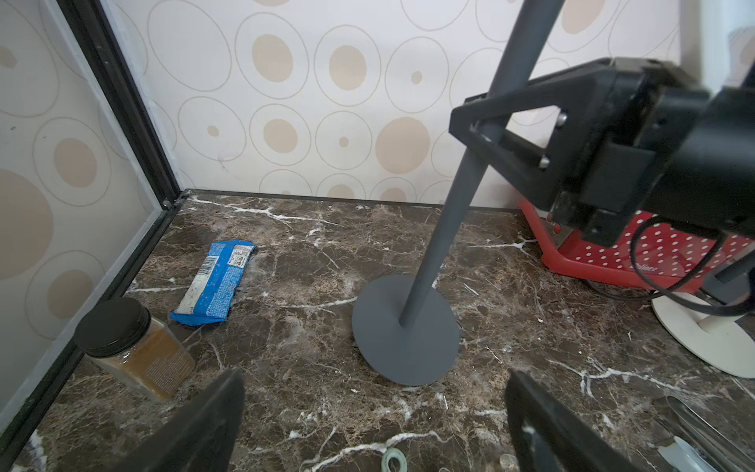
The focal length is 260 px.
Query: nearest to the jaws — the blue wrapper at (205, 303) or the spice jar at (127, 341)?
Result: the spice jar
